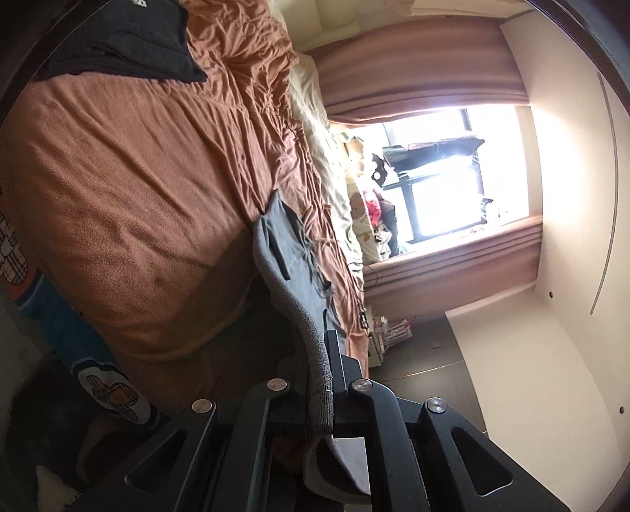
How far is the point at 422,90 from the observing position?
1.267 m

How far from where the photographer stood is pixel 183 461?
0.043 meters

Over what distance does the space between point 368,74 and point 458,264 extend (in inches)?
68.56

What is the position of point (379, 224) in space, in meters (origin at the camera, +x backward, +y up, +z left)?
(-2.111, 0.440, -0.560)

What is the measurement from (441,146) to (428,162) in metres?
0.202

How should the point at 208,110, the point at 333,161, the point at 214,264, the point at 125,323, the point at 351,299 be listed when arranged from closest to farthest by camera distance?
the point at 125,323 → the point at 214,264 → the point at 208,110 → the point at 351,299 → the point at 333,161

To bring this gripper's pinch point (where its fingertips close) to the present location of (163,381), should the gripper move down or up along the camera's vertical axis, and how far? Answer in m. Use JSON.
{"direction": "down", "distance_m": 0.069}

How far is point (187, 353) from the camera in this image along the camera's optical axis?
218 millimetres

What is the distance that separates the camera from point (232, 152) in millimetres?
436

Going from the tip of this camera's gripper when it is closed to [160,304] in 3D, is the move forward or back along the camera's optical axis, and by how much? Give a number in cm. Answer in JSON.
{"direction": "forward", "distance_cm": 7.7}

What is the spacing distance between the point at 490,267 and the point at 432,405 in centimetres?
245.4

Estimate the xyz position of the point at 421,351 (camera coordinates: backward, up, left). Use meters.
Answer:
(-2.055, -0.729, -0.970)

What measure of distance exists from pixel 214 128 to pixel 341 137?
4.641 ft

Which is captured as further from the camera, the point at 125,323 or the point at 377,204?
the point at 377,204

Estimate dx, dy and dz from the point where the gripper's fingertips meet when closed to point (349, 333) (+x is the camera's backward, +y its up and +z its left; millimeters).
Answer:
(-885, -219, -136)

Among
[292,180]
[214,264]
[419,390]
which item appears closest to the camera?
[214,264]

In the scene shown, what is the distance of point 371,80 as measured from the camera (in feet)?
4.258

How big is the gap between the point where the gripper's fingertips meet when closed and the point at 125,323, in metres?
0.168

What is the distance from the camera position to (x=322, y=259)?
88.1cm

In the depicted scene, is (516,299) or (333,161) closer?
(333,161)

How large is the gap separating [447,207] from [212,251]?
119.31 inches

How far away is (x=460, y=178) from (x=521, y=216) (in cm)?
96.7

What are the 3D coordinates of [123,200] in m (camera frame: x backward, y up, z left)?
(-0.179, 0.074, 0.194)

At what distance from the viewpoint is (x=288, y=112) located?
865 mm

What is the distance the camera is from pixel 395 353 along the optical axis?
2.143m

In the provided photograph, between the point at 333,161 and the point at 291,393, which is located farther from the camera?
the point at 333,161

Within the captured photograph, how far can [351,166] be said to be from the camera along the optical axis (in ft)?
5.762
